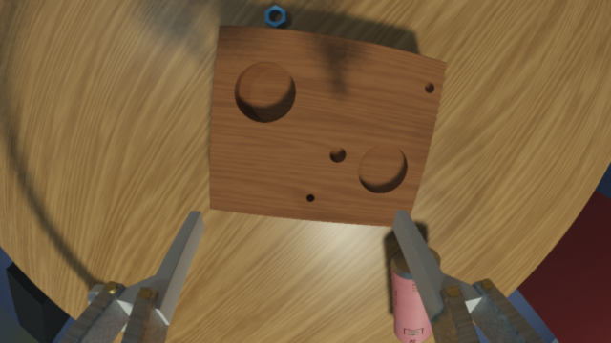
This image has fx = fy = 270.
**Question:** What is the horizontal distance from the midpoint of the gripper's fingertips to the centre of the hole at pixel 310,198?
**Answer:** approximately 2.8 centimeters

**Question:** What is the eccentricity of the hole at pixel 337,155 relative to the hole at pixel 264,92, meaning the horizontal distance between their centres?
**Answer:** approximately 6.7 centimeters

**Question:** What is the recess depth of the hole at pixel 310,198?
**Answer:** approximately 1.0 centimeters

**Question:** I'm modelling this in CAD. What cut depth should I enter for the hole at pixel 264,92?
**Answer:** approximately 1.5 centimeters

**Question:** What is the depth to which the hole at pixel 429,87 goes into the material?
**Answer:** approximately 0.6 centimeters

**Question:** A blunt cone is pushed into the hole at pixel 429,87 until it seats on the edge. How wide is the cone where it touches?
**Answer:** approximately 0.8 centimeters

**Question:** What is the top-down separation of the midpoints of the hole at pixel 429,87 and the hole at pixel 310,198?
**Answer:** approximately 12.1 centimeters

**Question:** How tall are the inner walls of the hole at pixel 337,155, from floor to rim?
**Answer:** approximately 0.7 centimeters

